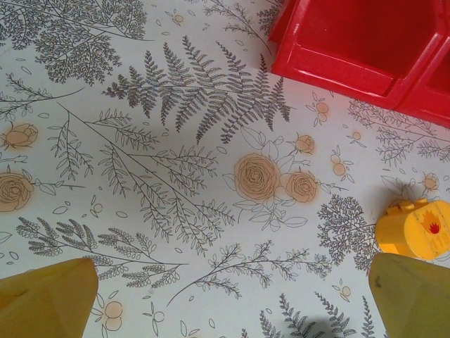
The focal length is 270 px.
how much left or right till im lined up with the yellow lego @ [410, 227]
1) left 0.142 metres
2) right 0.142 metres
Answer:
2) right 0.142 metres
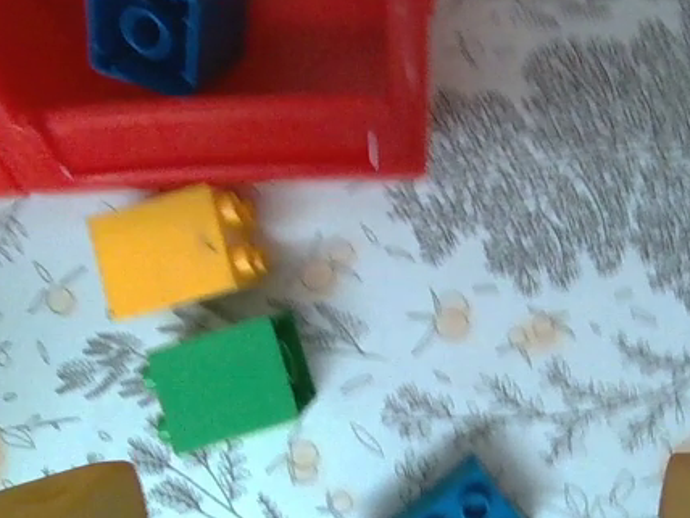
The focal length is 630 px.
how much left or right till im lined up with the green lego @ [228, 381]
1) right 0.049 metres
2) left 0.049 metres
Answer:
2) left 0.049 metres
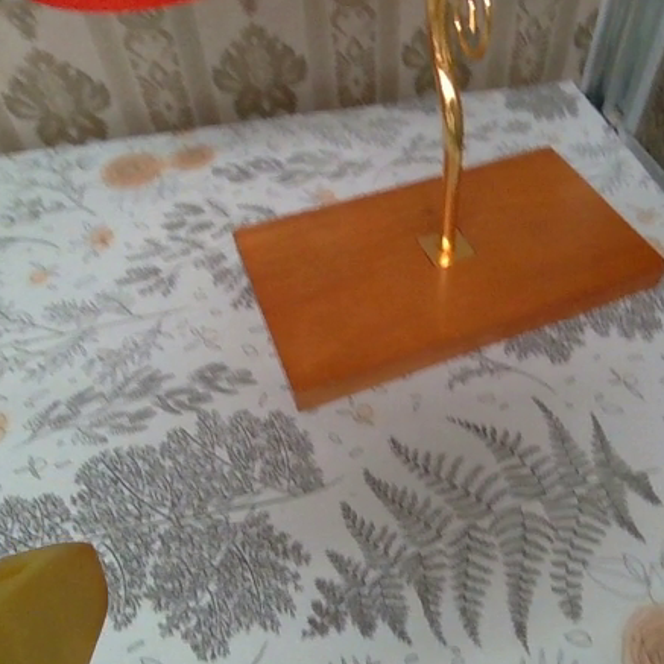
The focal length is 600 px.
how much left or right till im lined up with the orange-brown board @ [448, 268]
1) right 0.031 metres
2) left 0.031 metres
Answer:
1) right 0.031 metres
